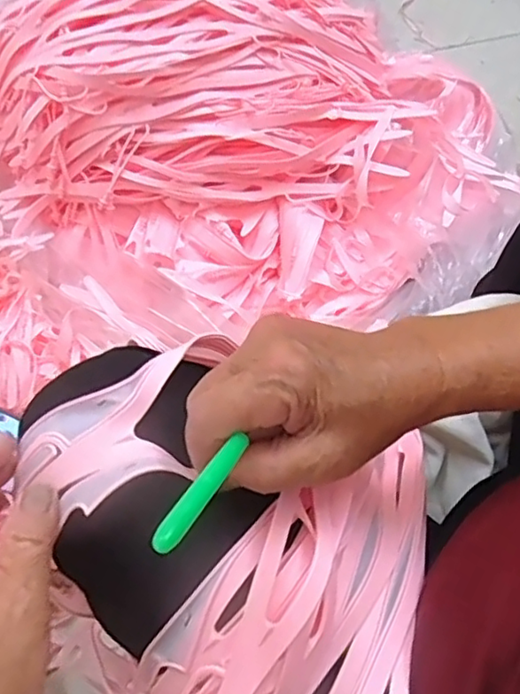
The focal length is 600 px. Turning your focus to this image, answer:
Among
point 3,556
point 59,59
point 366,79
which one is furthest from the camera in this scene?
point 366,79

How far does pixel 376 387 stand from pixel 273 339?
0.048m

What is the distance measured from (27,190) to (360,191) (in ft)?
1.344

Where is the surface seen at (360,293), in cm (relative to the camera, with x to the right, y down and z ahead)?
(12.3, -6.6, 72.4)

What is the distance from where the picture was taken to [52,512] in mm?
268

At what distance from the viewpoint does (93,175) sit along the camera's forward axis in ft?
2.332

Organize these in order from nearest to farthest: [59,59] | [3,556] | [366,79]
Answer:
[3,556], [59,59], [366,79]

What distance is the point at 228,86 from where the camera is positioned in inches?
26.99

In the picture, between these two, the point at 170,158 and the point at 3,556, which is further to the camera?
the point at 170,158

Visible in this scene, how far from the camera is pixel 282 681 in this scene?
271 millimetres

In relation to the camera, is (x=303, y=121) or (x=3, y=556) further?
(x=303, y=121)

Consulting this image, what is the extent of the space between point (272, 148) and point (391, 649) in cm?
55.9

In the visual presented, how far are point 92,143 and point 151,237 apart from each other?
0.125 meters

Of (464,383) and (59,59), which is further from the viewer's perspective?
(59,59)

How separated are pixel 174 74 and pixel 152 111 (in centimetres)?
4.8

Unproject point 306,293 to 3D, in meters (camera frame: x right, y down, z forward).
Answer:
(0.056, -0.065, 0.713)

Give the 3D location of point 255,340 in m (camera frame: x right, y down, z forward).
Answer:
(-0.001, -0.003, 0.259)

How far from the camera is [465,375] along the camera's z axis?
26.5 cm

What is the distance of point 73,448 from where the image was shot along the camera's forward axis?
277 millimetres

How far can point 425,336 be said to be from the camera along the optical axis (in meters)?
0.278

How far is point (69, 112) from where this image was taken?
667 mm

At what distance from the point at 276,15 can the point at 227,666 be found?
26.68 inches

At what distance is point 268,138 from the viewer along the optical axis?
0.698 metres
